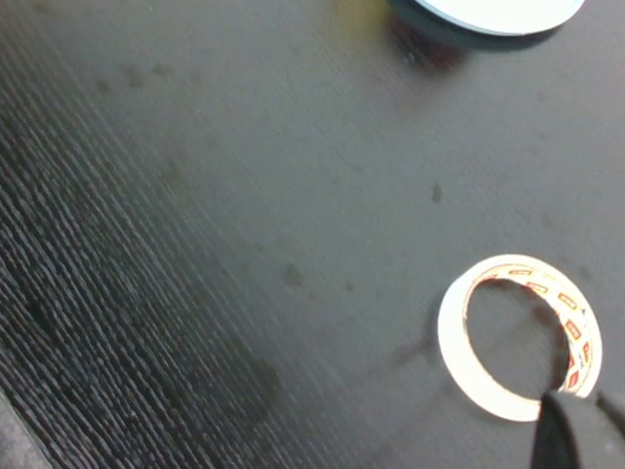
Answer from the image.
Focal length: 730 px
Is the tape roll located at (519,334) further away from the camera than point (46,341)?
Yes
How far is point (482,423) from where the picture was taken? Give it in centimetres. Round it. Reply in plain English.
The camera is separated from point (482,423) by 41 cm.
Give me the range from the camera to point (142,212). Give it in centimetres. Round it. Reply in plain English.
In this image, the depth of point (142,212) is roughly 39 cm.
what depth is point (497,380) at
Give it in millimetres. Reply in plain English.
The depth of point (497,380) is 423 mm.
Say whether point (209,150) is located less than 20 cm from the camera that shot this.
No
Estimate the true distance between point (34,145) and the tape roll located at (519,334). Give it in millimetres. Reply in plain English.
Going straight from point (34,145) to the tape roll located at (519,334) covers 296 mm.
